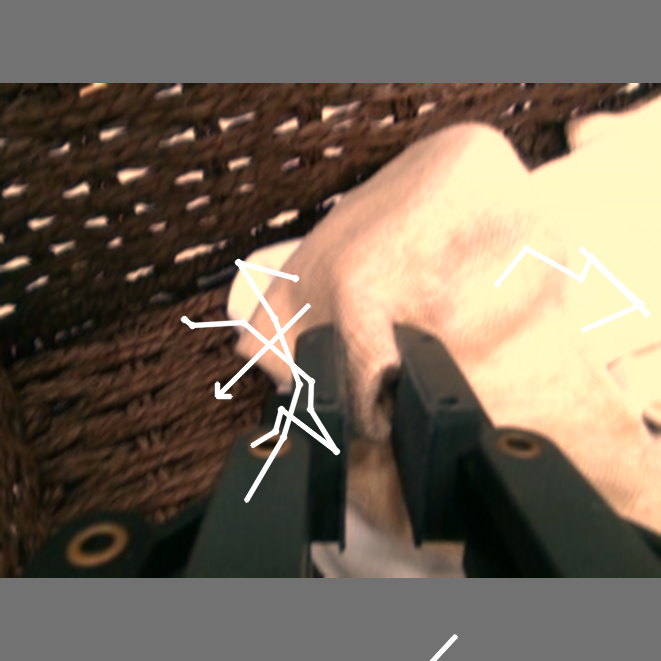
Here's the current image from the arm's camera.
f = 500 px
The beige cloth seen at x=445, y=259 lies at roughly 9.5 centimeters from the camera.
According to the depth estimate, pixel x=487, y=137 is 10.0 centimeters from the camera.
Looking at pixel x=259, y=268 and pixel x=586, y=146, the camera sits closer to pixel x=259, y=268.
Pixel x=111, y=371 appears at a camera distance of 15.1 centimeters.
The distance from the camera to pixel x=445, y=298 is 9.6 centimeters.
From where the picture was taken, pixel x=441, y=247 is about 9.4 centimeters away.
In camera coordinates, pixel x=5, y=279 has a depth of 13.3 centimeters.
